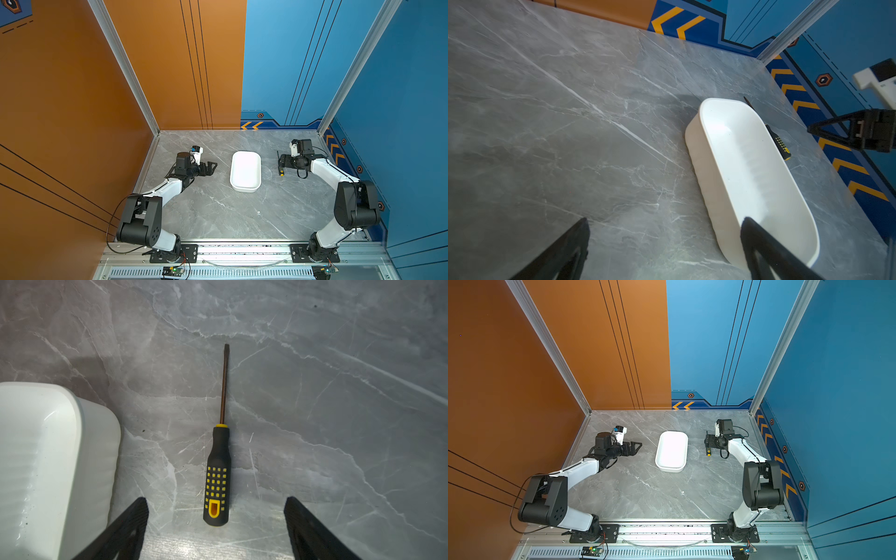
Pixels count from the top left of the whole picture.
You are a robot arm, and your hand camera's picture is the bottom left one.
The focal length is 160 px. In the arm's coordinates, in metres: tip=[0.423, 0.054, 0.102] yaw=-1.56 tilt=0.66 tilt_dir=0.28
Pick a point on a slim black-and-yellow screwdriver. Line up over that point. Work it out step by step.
Slim black-and-yellow screwdriver: pixel (218, 474)
Going straight down, the gripper lands at: (231, 480)
Gap right in the image: about -0.013 m
Gap up in the image: about 0.006 m
Image right, in the arm's axes = (cos(yaw), sin(yaw)) = (cos(-1.56), sin(-1.56)) = (0.011, -1.000)
Image up, in the arm's axes = (-sin(yaw), cos(yaw)) = (1.000, 0.011)
Move = gap right * image right + gap up * image up = -0.013 * (0.011, -1.000) + 0.006 * (1.000, 0.011) = (0.006, 0.013) m
Goal = tip + move = (0.423, 0.054) + (0.006, 0.013) = (0.429, 0.067) m
Length of the move = sqrt(0.006^2 + 0.013^2) = 0.014 m
Lined up already (within 0.02 m)? 0.014 < 0.02, so yes
